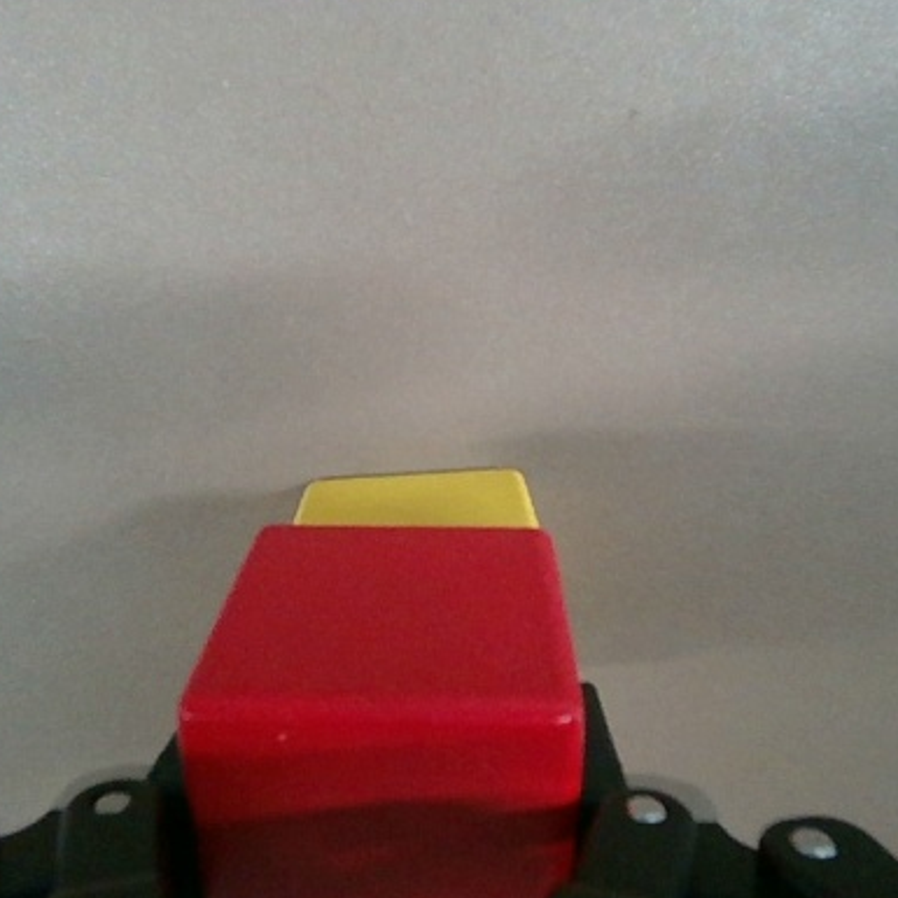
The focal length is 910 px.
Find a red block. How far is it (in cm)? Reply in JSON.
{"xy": [386, 717], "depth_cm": 11.1}
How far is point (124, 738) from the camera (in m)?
0.233
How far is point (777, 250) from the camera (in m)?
0.205
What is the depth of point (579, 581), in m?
0.225
